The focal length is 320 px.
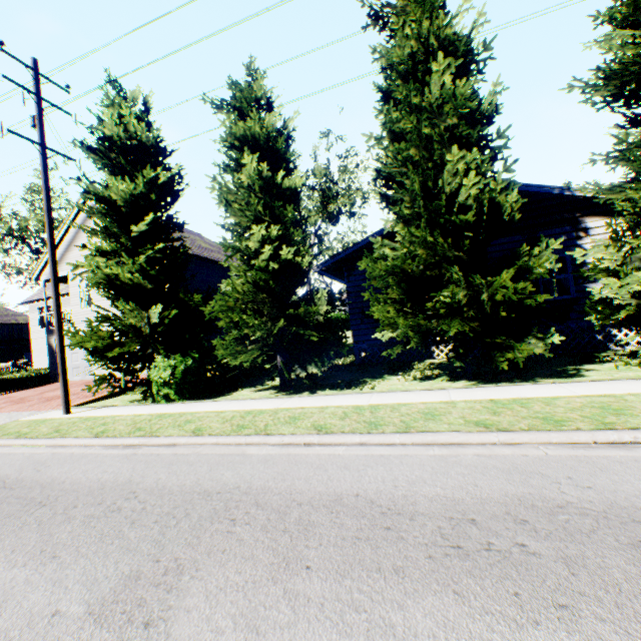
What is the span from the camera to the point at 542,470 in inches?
143

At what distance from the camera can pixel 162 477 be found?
469 centimetres

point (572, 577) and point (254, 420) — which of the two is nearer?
point (572, 577)

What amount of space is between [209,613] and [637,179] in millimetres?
12153

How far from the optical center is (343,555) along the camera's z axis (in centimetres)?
263

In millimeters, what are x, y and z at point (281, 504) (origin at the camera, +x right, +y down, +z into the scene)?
(-427, 2034, 3547)

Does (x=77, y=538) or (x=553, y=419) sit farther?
(x=553, y=419)

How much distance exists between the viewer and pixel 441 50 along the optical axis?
8227 mm

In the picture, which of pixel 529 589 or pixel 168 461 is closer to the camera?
pixel 529 589

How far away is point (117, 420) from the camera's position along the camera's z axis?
8.59 meters

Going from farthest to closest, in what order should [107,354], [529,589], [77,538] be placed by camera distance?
1. [107,354]
2. [77,538]
3. [529,589]

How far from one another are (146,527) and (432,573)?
288 centimetres

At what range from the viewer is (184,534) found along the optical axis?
3.19 meters

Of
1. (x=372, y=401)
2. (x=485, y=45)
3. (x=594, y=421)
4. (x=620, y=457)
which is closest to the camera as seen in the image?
(x=620, y=457)

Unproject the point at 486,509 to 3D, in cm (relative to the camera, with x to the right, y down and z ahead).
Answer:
(157, 178, 303)

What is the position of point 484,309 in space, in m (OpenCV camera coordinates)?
(4.02, -0.26, 7.87)

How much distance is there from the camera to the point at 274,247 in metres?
9.52

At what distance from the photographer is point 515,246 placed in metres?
11.8

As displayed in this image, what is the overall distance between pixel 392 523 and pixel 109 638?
2.24 m

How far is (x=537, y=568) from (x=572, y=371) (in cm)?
811

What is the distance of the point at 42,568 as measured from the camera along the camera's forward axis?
2.91m

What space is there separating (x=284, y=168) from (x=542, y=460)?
33.7 feet

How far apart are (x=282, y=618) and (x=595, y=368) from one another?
9.98m
